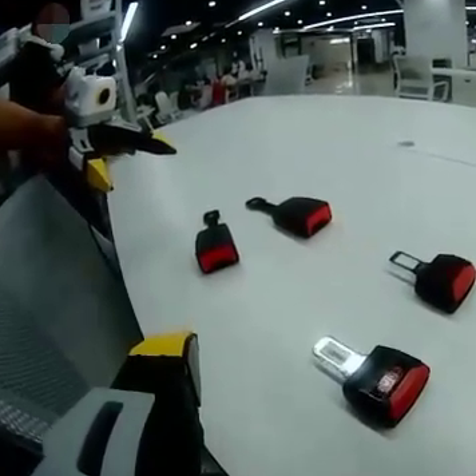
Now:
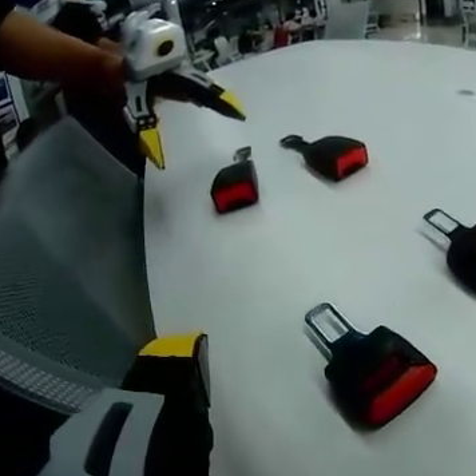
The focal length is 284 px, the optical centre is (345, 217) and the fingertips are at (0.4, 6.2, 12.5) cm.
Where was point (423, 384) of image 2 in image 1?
[422, 382]
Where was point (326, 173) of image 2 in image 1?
[298, 231]
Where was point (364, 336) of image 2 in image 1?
[367, 355]
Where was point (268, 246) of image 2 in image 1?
[257, 298]
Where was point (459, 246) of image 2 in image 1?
[423, 278]
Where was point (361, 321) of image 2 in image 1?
[359, 345]
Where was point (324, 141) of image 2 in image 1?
[290, 202]
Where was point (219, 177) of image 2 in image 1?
[200, 240]
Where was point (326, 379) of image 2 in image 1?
[343, 395]
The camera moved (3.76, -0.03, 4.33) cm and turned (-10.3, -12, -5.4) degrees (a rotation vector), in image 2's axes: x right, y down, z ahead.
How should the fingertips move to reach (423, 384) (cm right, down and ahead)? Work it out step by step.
Match in image 1: (422, 382)
Lens distortion: too large to triangulate
Depth ~ 13.3 cm
Right of the camera ~ 4.3 cm
Down from the camera ~ 9.3 cm
Offset = (right, down, depth) - fingertips = (4.3, 9.3, 13.3) - (0.4, 6.2, 12.5) = (3.9, 3.1, 0.8) cm
Would the fingertips close on that exact spot? no
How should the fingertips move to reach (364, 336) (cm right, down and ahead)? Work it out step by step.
Match in image 1: (367, 355)
Lens distortion: noticeable, but triangulation still works here
Without the rotation = (367, 355) rotated by (10.3, 12, 5.4) degrees = (415, 304)
Shift in x = 415 - 364 = 51 px
Pixels from centre = 415 - 345 = 70 px
Depth = (focal length * move right - pixels from centre * move ahead) / shift = (284 * 3.76 - 70 * 4.33) / 51 = (1067.84 - 303.1) / 51 = 764.74 / 51 = 15.0 cm
Right of the camera ~ 1.1 cm
Down from the camera ~ 6.7 cm
Offset = (right, down, depth) - fingertips = (1.1, 6.7, 15.0) - (0.4, 6.2, 12.5) = (0.7, 0.5, 2.5) cm
Would the fingertips close on that exact spot? no
